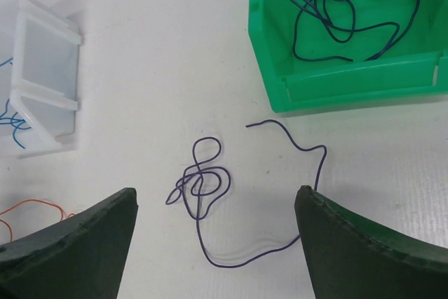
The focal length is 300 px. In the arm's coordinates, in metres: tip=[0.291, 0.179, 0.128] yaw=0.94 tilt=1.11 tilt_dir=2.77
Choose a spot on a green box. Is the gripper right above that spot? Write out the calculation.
Green box: pixel (422, 68)
Spot straight below the gripper: (282, 199)
Gap right in the picture ≈ 0.101 m
Gap up in the picture ≈ 0.075 m
Picture right, in the arm's axes = (cos(yaw), sin(yaw)) = (cos(0.94), sin(0.94)) = (0.590, 0.808)
Picture up, in the arm's axes = (-sin(yaw), cos(yaw)) = (-0.808, 0.590)
Move = gap right · picture right + gap up · picture up = 0.101 · (0.590, 0.808) + 0.075 · (-0.808, 0.590) = (-0.001, 0.126) m
Goal = tip + move = (0.291, 0.179) + (-0.001, 0.126) = (0.290, 0.305) m
Distance to move = √((-0.001)² + 0.126²) = 0.126 m
Lined up (within 0.02 m)? 0.126 ≥ 0.02, so no
